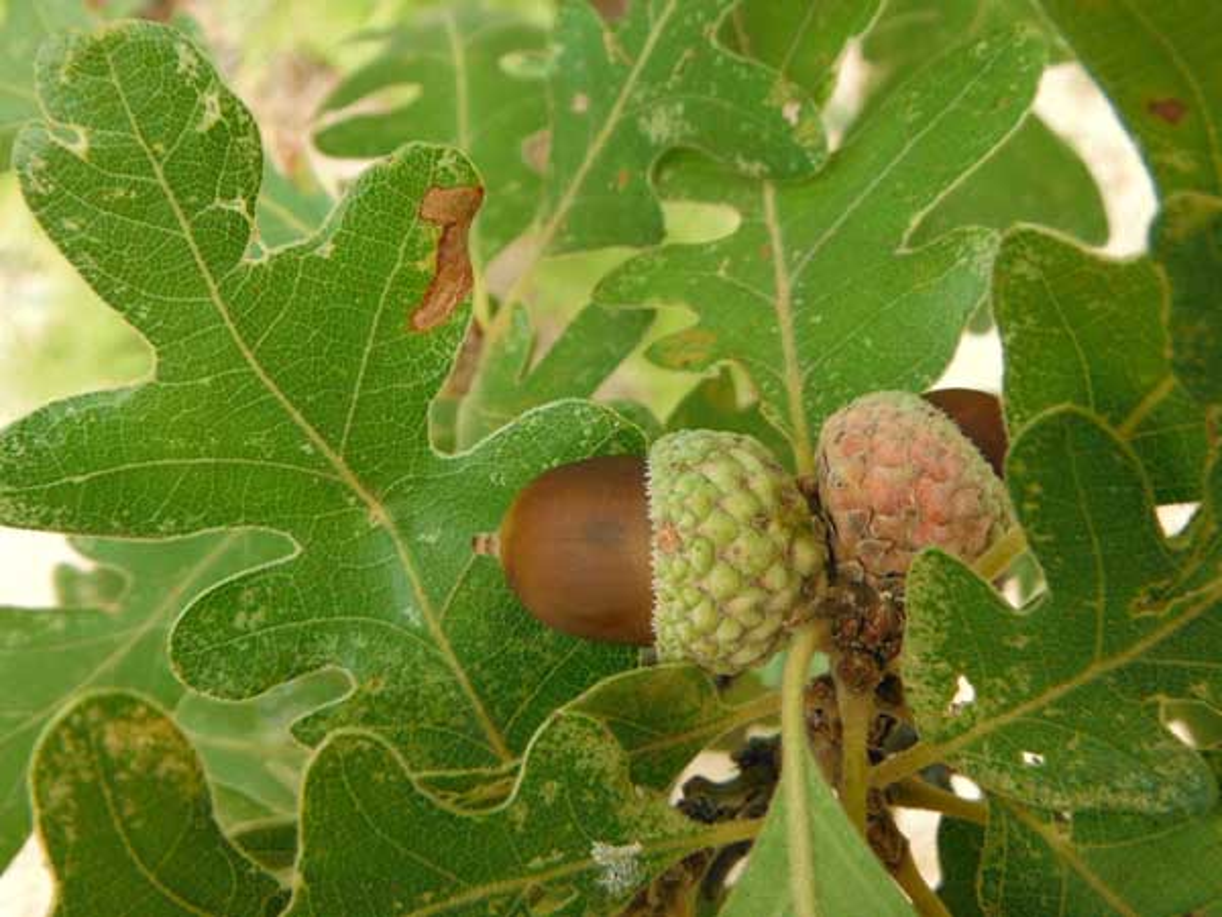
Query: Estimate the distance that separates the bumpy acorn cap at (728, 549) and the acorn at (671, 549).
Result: About 0.5cm apart.
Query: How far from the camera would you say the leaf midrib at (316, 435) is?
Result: Somewhere near 18.7cm.
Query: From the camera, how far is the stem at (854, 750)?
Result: That's 18.6cm.
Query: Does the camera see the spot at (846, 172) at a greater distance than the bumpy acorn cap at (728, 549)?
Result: yep
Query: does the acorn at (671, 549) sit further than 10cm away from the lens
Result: yep
